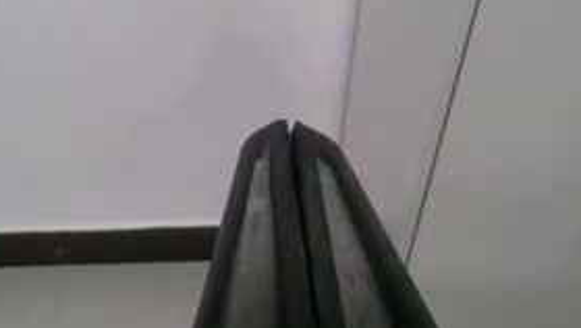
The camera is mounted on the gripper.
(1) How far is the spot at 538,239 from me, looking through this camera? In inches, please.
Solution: 22 inches
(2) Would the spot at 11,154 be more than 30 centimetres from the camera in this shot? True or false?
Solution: true
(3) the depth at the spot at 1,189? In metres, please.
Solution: 0.72 metres
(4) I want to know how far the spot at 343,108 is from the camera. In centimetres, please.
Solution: 71 centimetres
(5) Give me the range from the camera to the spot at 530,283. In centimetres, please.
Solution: 59 centimetres
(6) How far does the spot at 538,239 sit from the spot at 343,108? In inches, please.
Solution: 10 inches
